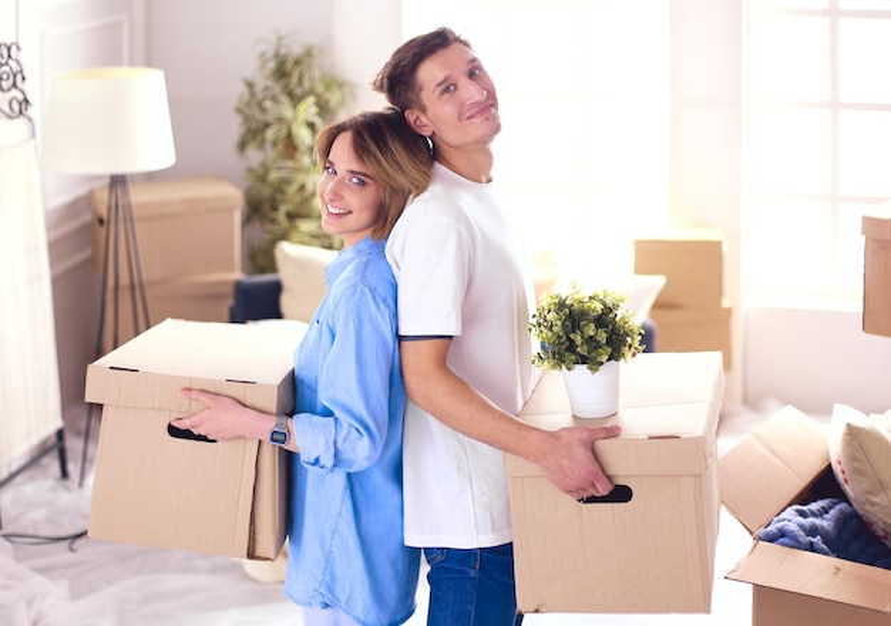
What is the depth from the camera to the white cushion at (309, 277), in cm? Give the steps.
Edges: (305, 245), (305, 322)
Real size across the line of sight ≈ 28.3 cm
Size in pixels = 322 − 245 = 77 px
Focal length ≈ 1380 px
Depth = focal length × real size / size in pixels = 1380 × 28.3 / 77 = 507.2 cm
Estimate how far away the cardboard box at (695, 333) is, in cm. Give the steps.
Edges: (649, 314), (732, 314)
Real size across the line of sight ≈ 34.5 cm
Size in pixels = 732 − 649 = 83 px
Depth = focal length × real size / size in pixels = 1380 × 34.5 / 83 = 573.6 cm
